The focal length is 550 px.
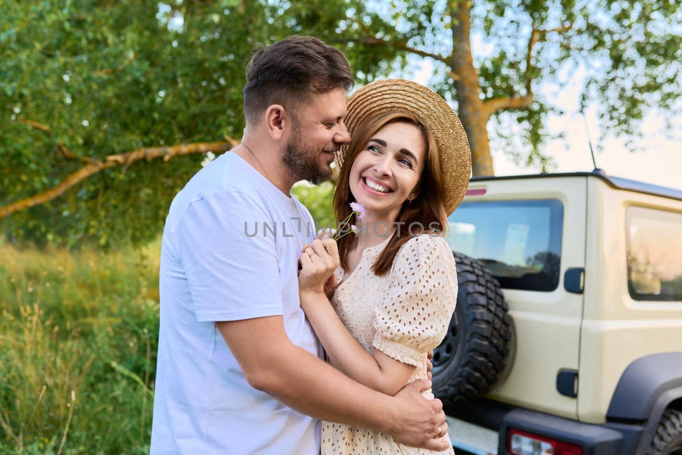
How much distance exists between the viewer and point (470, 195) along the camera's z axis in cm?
336

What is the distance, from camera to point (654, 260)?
10.3 ft

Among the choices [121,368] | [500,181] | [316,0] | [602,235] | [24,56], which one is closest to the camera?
[602,235]

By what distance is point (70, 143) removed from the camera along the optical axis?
6109 mm

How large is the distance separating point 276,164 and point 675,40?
30.1ft

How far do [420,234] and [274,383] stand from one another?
771 millimetres

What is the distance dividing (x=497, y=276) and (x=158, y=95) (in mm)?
5164

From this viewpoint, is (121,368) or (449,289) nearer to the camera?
(449,289)

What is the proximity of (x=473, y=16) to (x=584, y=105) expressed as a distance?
107 inches

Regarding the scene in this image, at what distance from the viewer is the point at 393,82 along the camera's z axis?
2.19 m

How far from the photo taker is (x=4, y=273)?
20.5 ft

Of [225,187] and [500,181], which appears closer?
[225,187]

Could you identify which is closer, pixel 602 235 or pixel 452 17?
pixel 602 235

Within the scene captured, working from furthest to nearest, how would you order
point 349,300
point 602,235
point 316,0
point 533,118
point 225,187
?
point 533,118 → point 316,0 → point 602,235 → point 349,300 → point 225,187

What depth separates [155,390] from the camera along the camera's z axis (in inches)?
64.9

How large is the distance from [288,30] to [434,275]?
5.58m

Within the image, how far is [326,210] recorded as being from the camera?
8.37 meters

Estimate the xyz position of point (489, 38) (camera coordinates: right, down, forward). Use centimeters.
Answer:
(254, -323, 945)

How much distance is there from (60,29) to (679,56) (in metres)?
9.01

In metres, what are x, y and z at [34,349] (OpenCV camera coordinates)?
(-2.33, 0.92, 4.19)

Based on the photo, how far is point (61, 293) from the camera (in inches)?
266

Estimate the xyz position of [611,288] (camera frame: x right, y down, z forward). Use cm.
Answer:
(134, 30, 274)

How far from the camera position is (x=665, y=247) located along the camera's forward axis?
10.6ft
